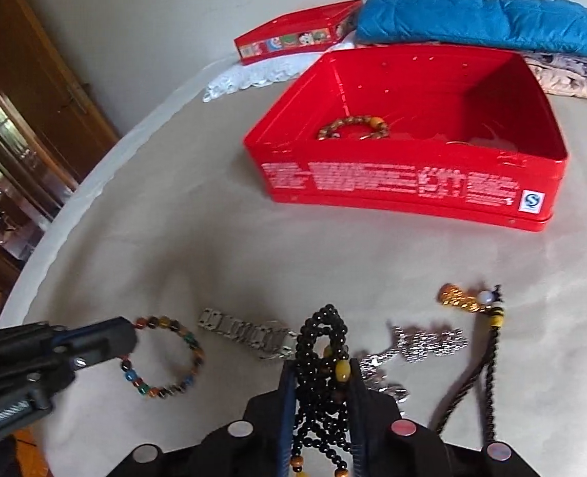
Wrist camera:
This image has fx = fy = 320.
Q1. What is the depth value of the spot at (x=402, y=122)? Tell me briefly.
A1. The distance between the lens and the spot at (x=402, y=122) is 32.2 cm.

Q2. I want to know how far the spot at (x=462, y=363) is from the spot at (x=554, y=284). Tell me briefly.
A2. The estimated distance from the spot at (x=554, y=284) to the spot at (x=462, y=363) is 9.0 cm.

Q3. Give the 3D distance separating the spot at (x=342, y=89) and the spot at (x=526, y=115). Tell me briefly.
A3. The spot at (x=526, y=115) lies at a distance from the spot at (x=342, y=89) of about 24.4 cm.

